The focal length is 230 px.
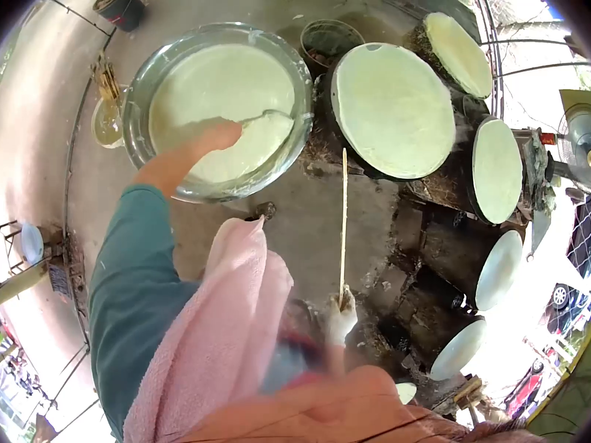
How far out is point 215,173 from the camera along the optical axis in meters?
0.641

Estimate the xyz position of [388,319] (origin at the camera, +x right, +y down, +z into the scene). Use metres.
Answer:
(0.546, 0.566, 1.160)

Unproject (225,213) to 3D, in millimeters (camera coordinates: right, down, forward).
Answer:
(-398, -48, 1251)

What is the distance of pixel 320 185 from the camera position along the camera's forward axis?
1290 millimetres

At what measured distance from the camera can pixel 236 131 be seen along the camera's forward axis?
1.668 feet

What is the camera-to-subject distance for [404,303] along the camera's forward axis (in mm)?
1096

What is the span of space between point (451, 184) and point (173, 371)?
91.2 cm

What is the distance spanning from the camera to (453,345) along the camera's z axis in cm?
72.5

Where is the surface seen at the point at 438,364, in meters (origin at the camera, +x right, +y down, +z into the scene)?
(0.673, 0.648, 0.745)

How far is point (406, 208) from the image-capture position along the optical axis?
144.6 centimetres

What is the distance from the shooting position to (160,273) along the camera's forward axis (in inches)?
7.61

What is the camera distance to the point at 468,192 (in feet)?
1.899

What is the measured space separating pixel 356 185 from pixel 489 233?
809 millimetres

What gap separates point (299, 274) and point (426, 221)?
839 millimetres

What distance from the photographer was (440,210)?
0.949m

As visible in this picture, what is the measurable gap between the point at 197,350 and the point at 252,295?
0.098m

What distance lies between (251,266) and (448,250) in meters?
0.996
